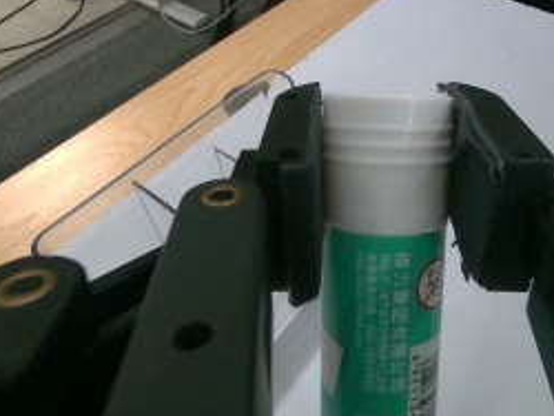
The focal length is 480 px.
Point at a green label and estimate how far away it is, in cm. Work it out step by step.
Pixel: (384, 271)
Endpoints: (323, 331), (436, 334)
Span in the image = sqrt((436 - 323)^2 + (334 - 331)^2) = 113 px
Actual span: about 2.4 cm
Distance from the camera = focal length * actual span / span in the image = 480 * 2.4 / 113 = 10.2 cm
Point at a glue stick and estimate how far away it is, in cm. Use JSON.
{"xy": [386, 131], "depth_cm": 9.6}
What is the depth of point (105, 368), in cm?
6.8
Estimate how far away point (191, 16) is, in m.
1.536
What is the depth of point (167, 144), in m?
0.363
